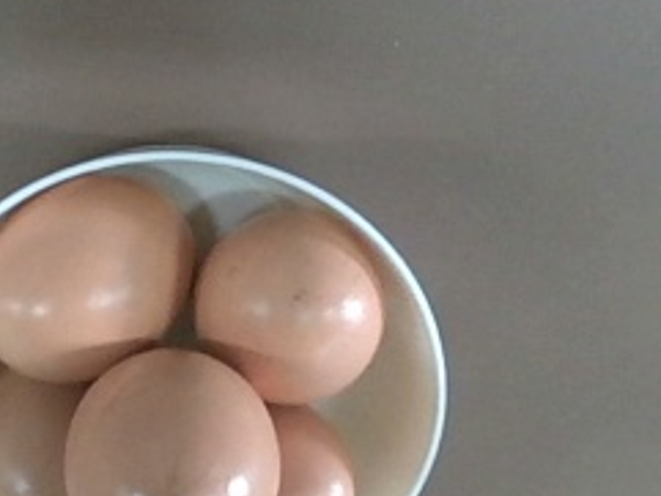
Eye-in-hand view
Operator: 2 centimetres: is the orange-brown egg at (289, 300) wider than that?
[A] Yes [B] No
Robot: A
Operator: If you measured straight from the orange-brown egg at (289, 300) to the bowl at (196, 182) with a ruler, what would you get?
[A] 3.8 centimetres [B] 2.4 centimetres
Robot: A
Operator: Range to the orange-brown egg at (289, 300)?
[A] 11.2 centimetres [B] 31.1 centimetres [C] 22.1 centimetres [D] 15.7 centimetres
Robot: C
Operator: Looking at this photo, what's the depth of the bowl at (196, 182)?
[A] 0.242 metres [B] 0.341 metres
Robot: A
